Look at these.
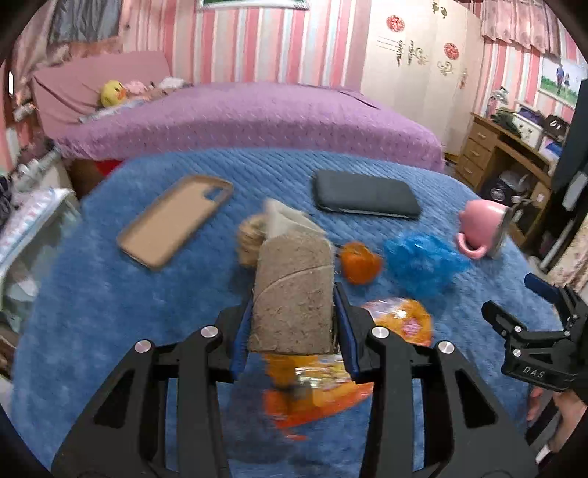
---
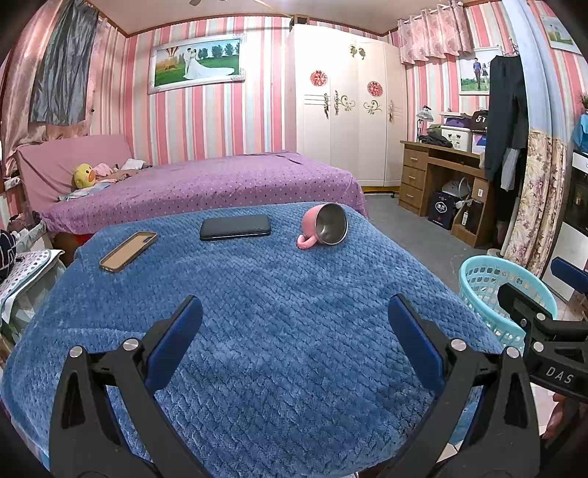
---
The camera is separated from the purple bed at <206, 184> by 1.092m.
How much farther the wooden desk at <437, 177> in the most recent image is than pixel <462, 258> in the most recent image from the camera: 0.587m.
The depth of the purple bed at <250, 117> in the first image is 0.787m.
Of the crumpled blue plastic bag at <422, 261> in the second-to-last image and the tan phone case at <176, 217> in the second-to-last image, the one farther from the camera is the tan phone case.
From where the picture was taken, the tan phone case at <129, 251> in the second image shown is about 0.386m away.
